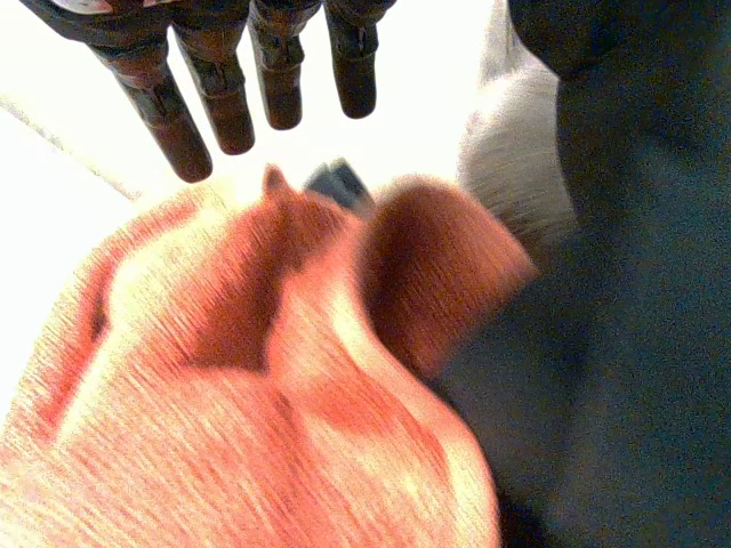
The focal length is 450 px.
<question>Report the depth value at point [439, 30]. Give it in cm. Just the number.</question>
<answer>49.2</answer>
<question>i need the depth for point [271, 142]
Give it in cm. Just the number.</question>
<answer>52.2</answer>
<question>Find the real distance, not the image one, between point [439, 37] and point [387, 63]. Give it in cm. Just the number.</question>
<answer>6.3</answer>
<question>What's the depth to point [119, 131] (cm)? Just the number.</question>
<answer>51.0</answer>
<question>How far is point [33, 250] located from point [476, 35] (cm)? Just the number.</question>
<answer>52.9</answer>
<question>Quick one: depth of point [439, 37] (cm)? Just the number.</question>
<answer>49.5</answer>
